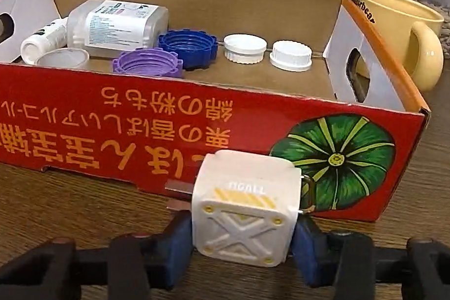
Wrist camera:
Q1. Is pulling the blue lid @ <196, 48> to the left in the photo a way to move it away from the small white bottle @ <103, 26>?
A1. No.

Q2. Passing an item from the spot of the small white bottle @ <103, 26> to the spot of the blue lid, which image direction does it move: left or right?
A2. Right.

